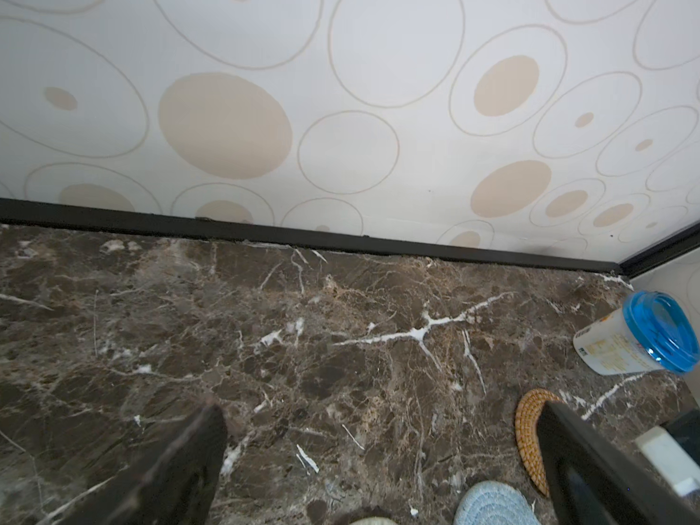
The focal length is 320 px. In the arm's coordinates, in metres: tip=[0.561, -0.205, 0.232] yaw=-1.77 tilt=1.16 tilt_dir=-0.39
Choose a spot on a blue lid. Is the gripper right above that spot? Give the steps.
Blue lid: at (658, 325)
Where the gripper would land: (274, 470)
Error right in the picture ≈ 0.401 m
Error up in the picture ≈ 0.134 m
Picture right, in the arm's axes = (cos(yaw), sin(yaw)) = (cos(-1.77), sin(-1.77)) = (-0.198, -0.980)
Picture up, in the arm's axes = (-sin(yaw), cos(yaw)) = (0.980, -0.198)
Move = error right * picture right + error up * picture up = 0.401 * (-0.198, -0.980) + 0.134 * (0.980, -0.198) = (0.052, -0.420) m
New position = tip + move = (0.561, -0.205) + (0.052, -0.420) = (0.613, -0.625) m
Distance to move = sqrt(0.052^2 + (-0.420)^2) = 0.423 m
Lined up (within 0.02 m)? 0.423 >= 0.02, so no
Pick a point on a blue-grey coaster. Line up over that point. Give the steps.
Blue-grey coaster: at (492, 504)
Where the gripper would land: (274, 470)
Error right in the picture ≈ 0.203 m
Error up in the picture ≈ -0.022 m
Picture right, in the arm's axes = (cos(yaw), sin(yaw)) = (cos(-1.77), sin(-1.77)) = (-0.198, -0.980)
Picture up, in the arm's axes = (-sin(yaw), cos(yaw)) = (0.980, -0.198)
Move = error right * picture right + error up * picture up = 0.203 * (-0.198, -0.980) + (-0.022) * (0.980, -0.198) = (-0.062, -0.195) m
New position = tip + move = (0.561, -0.205) + (-0.062, -0.195) = (0.499, -0.400) m
Distance to move = sqrt((-0.062)^2 + (-0.195)^2) = 0.205 m
Lined up before the move (within 0.02 m)? 0.205 >= 0.02, so no
